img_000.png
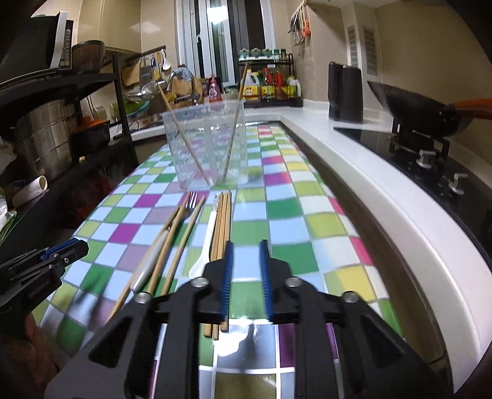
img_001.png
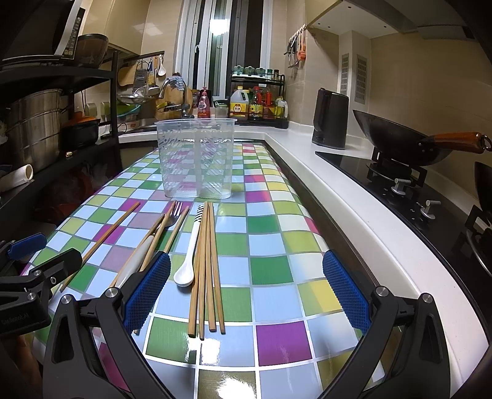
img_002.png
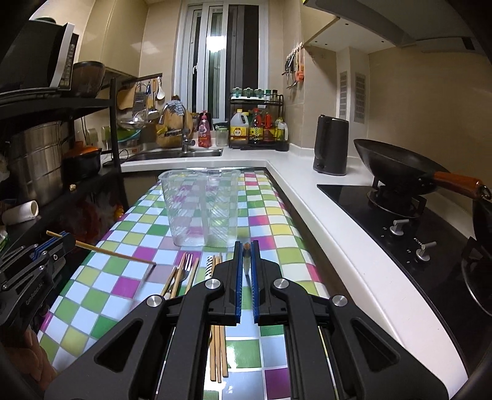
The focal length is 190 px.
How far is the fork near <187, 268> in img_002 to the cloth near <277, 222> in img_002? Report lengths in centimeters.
25.4
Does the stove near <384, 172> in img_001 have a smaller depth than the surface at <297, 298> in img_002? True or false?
false
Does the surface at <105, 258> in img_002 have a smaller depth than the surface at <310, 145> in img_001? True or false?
true
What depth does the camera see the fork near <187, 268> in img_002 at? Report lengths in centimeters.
32.9
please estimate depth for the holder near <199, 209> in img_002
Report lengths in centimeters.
36.0
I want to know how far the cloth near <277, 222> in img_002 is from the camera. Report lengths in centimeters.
47.9
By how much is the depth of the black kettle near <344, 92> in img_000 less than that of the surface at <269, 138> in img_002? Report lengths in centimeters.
74.8
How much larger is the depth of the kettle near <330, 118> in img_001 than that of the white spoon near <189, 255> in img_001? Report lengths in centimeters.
43.5
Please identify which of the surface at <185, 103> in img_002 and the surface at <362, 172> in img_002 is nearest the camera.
surface at <362, 172> in img_002
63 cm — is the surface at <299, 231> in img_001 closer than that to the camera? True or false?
true
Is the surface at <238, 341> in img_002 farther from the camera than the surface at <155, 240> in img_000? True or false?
false
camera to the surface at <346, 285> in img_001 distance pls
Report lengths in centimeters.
7.9
